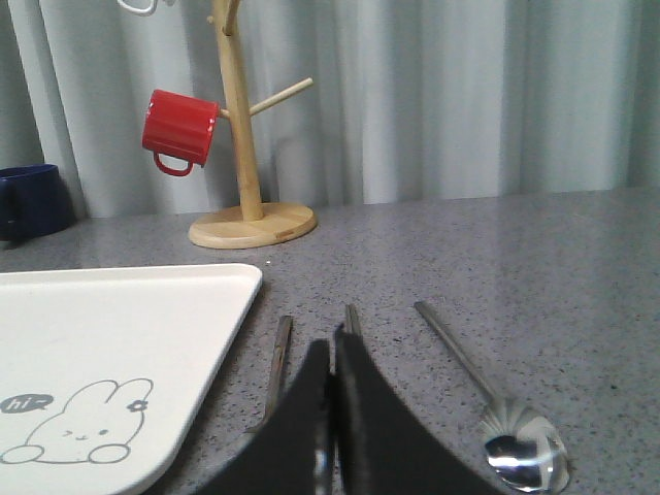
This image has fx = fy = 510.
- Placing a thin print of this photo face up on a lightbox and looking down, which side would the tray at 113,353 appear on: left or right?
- left
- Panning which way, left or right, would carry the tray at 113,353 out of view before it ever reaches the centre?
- right
